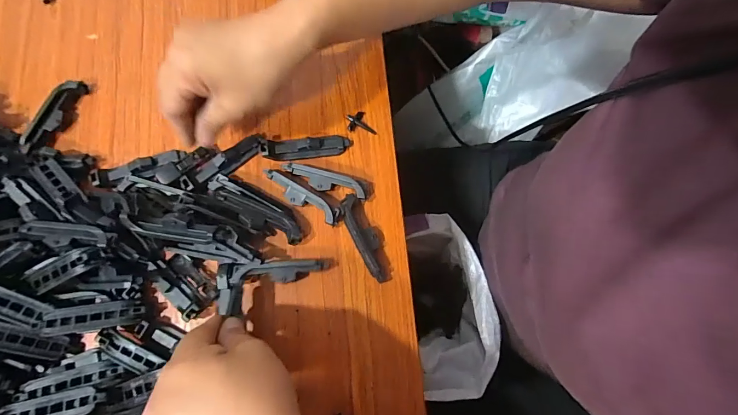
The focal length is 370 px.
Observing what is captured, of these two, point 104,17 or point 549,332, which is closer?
point 549,332

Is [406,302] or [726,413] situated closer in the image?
[726,413]

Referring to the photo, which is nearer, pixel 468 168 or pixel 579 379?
pixel 579 379

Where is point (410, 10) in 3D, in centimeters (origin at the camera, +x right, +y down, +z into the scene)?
(3.3, -15.5, 29.4)

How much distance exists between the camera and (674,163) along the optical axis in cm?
18.8

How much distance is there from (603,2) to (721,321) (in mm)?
208

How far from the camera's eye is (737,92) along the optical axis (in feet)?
0.546

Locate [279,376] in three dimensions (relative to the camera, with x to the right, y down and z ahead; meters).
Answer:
(-0.048, 0.090, 0.199)

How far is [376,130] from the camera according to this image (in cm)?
33.7

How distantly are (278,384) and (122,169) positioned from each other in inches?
9.41

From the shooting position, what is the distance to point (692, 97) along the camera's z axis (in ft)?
0.601

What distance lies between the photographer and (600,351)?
8.31 inches

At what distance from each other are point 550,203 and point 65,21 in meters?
0.464

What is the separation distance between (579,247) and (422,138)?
0.551 m

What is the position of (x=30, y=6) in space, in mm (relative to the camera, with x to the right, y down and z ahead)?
(-333, -197, 367)

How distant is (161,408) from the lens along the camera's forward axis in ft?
0.611

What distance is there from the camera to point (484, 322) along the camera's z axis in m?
0.397

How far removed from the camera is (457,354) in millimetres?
431

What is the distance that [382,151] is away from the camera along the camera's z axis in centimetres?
33.1

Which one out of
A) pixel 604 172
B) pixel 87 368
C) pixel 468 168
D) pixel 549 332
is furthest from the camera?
pixel 468 168

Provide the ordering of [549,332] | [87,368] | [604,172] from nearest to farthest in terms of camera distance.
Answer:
[604,172] → [549,332] → [87,368]

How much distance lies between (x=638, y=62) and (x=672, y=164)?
6.6cm

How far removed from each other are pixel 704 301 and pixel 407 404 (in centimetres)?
20.2
